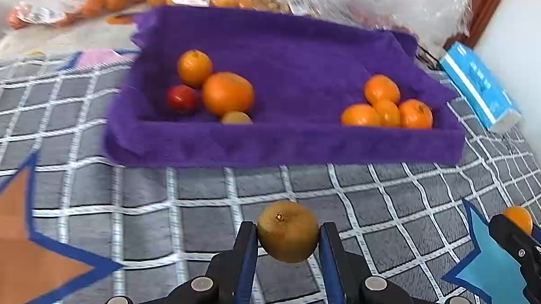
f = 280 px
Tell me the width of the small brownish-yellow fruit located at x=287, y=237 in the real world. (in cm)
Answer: approximately 2.7 cm
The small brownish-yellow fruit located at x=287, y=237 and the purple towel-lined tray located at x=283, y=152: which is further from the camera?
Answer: the purple towel-lined tray
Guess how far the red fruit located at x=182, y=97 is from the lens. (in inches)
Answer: approximately 8.2 in
